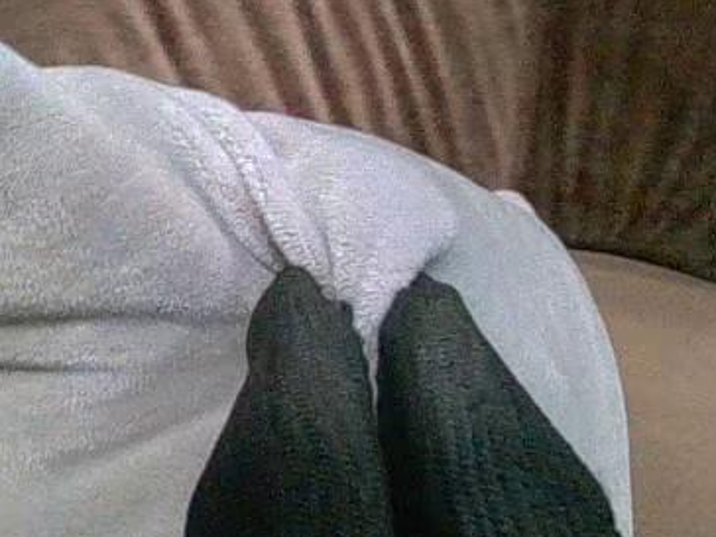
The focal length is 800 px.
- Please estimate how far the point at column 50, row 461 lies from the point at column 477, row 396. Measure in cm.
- Approx. 6.0 cm
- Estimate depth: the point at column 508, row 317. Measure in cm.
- Approx. 12.9 cm
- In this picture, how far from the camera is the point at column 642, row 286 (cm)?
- Approx. 69.8 cm
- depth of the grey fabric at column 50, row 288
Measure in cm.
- Approx. 9.5 cm
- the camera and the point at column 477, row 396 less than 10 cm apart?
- Yes
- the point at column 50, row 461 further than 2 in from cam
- Yes
